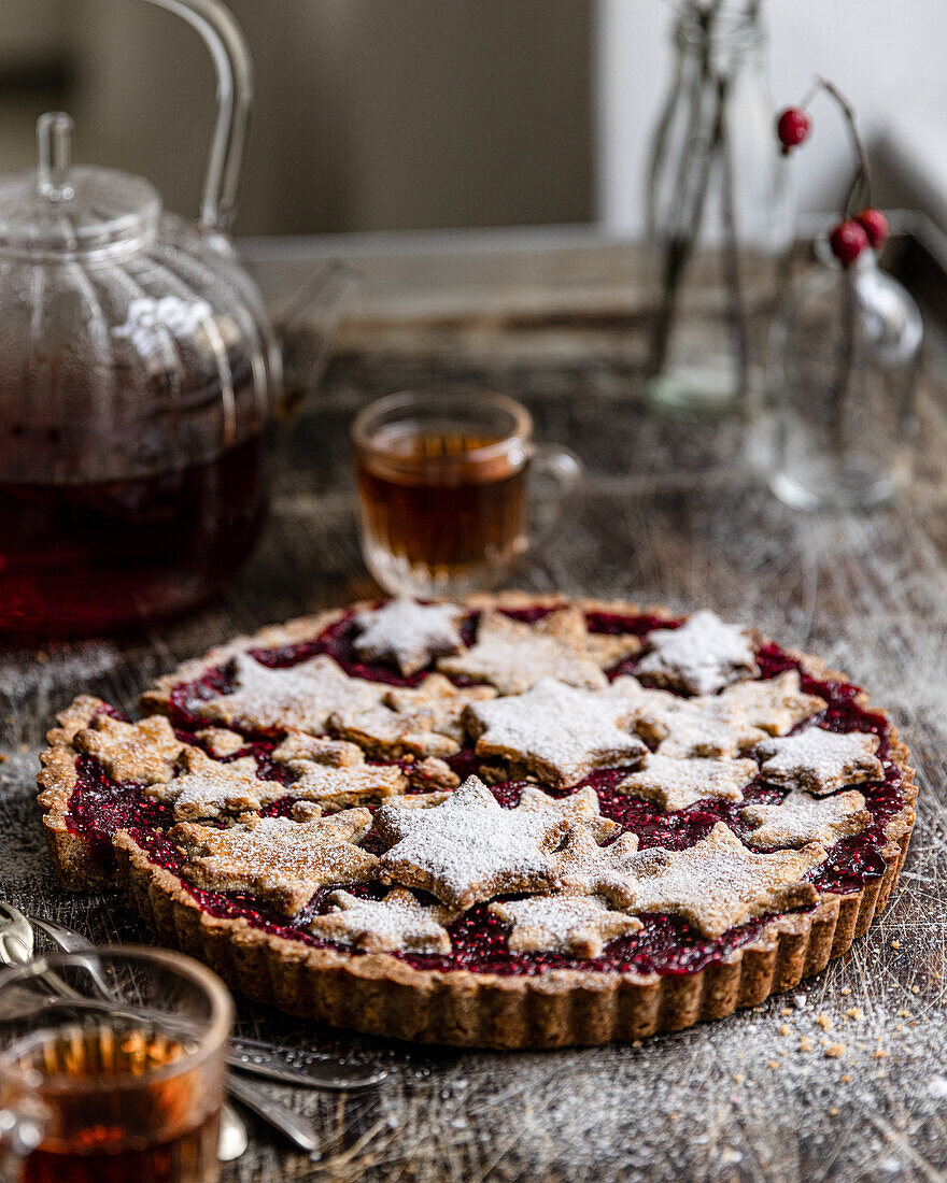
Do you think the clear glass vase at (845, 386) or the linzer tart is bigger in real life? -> the linzer tart
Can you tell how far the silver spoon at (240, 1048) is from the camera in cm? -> approximately 62.1 cm
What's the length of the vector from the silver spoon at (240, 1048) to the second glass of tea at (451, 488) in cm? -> approximately 25.9 cm
